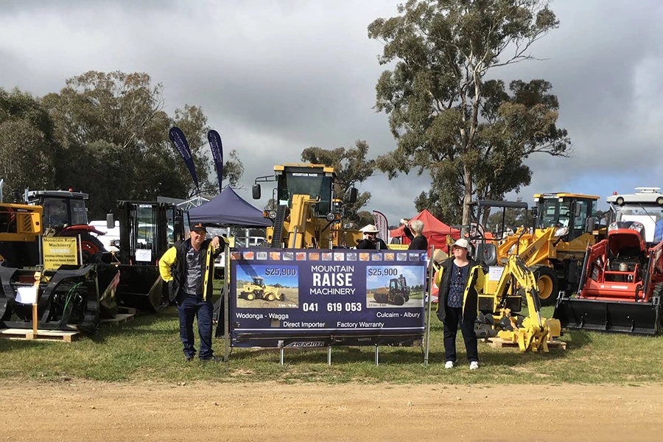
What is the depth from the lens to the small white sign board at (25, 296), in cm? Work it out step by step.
Edges: (15, 294), (37, 294)
Actual span across the line of sight ≈ 32.6 cm
Span in pixels = 37 − 15 = 22 px
Focal length ≈ 590 px
Distance = focal length × actual span ÷ span in pixels = 590 × 32.6 ÷ 22 = 874.3 cm
